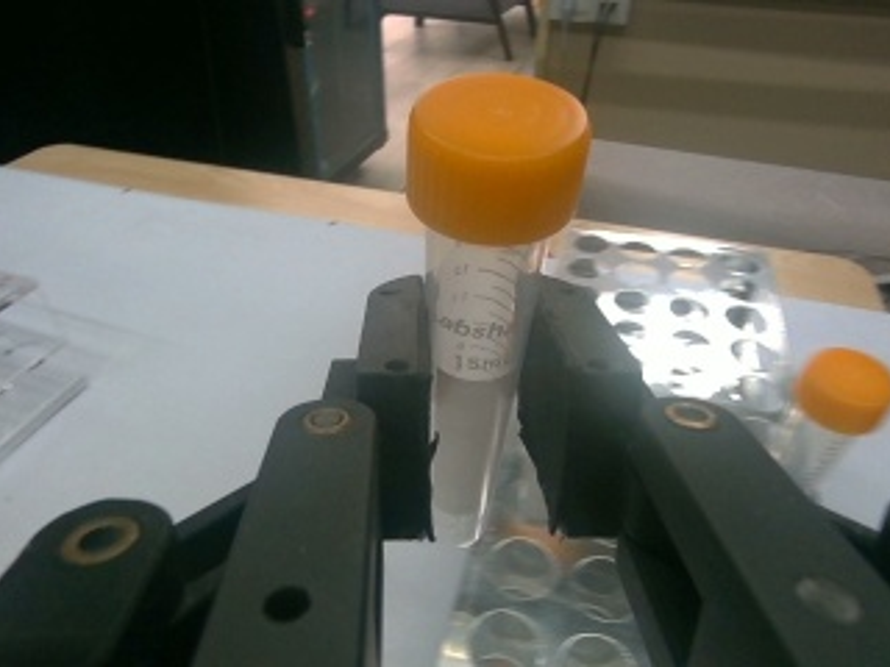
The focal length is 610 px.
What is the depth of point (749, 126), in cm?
134.4
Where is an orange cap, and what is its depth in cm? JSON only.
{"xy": [846, 387], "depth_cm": 14.9}
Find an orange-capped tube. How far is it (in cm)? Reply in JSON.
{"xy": [499, 145], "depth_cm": 5.9}
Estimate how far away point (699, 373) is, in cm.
23.5
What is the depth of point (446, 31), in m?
3.669
